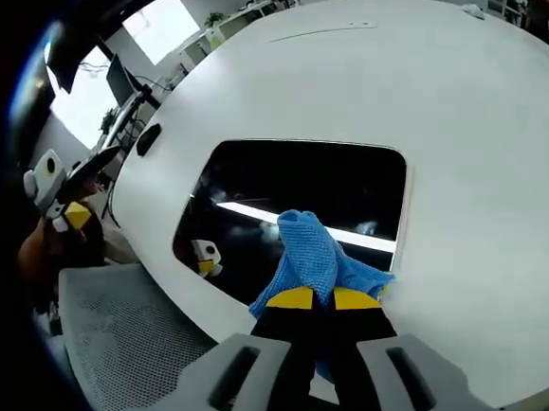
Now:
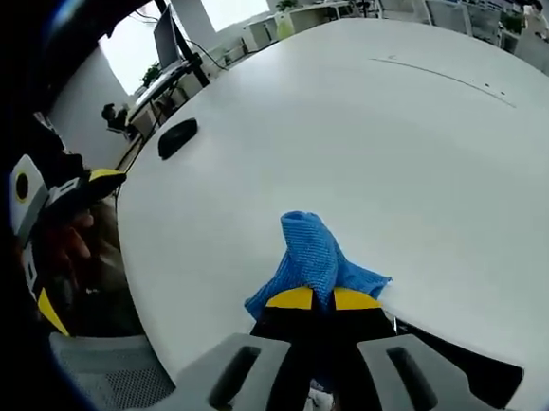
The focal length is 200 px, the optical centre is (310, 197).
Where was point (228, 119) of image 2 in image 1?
[179, 114]
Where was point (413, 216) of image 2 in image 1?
[272, 102]
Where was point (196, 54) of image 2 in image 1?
[146, 85]
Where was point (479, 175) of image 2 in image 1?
[321, 69]
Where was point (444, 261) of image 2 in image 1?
[290, 111]
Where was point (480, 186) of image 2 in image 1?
[320, 73]
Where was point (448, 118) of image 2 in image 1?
[307, 53]
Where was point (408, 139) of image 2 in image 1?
[275, 74]
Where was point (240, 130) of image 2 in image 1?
[187, 114]
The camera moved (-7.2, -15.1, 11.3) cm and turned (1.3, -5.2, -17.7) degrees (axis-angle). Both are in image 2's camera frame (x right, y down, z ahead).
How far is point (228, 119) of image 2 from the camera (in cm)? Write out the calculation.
Match in image 1: (179, 114)
Lens distortion: too large to triangulate
Estimated depth ~ 31.3 cm
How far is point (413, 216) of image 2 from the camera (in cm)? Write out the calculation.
Match in image 1: (272, 102)
Lens distortion: too large to triangulate
Estimated depth ~ 14.8 cm
